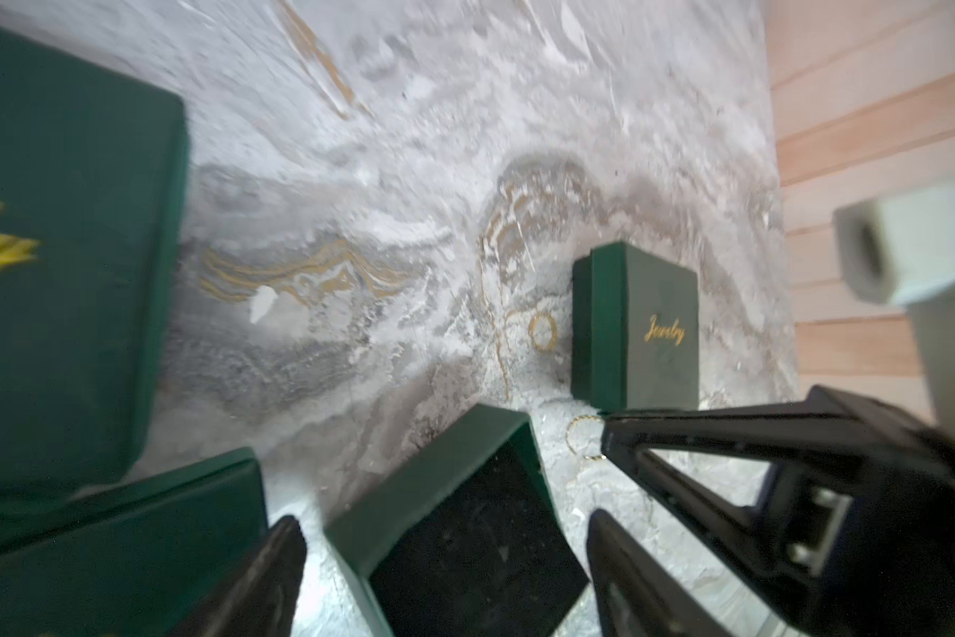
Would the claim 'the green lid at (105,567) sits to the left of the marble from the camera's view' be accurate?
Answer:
yes
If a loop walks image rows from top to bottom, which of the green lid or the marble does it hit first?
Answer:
the marble
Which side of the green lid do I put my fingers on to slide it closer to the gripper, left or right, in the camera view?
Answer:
left
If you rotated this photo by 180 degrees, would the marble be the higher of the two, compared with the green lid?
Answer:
no
